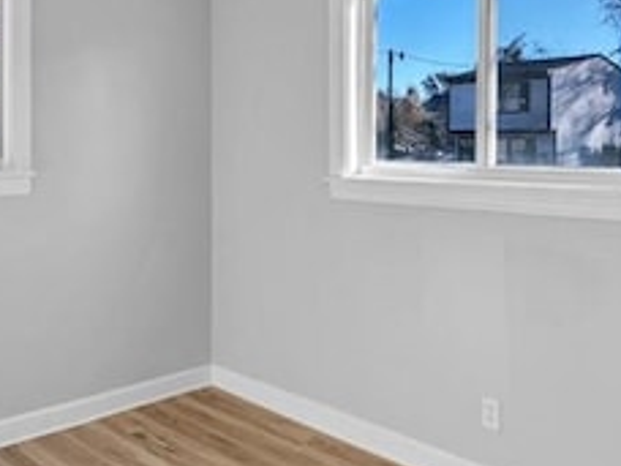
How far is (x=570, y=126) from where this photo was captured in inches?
120

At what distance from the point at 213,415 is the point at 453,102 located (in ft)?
6.36

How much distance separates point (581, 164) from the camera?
303cm

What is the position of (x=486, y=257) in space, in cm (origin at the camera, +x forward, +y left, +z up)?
(318, -66, -7)

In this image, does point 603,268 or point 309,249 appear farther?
point 309,249

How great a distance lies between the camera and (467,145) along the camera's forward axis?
3344 millimetres

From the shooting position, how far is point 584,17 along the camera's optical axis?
296 centimetres

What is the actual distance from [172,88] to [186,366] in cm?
154

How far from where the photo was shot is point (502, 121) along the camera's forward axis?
322 cm

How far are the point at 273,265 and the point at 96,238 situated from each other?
931mm

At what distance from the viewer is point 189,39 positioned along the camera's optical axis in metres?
4.03

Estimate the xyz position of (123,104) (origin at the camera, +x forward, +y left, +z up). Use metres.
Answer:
(3.76, 0.98, 0.67)

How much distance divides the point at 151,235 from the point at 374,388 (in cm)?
136

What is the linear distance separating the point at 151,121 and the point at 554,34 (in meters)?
1.99

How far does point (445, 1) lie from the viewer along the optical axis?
3345 millimetres

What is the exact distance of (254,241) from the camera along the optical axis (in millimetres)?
4068

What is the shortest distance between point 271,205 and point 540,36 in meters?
1.55

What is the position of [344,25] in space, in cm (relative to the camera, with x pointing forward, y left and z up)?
(352, -14, 99)

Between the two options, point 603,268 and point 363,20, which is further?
point 363,20

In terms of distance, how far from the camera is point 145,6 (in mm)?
3790
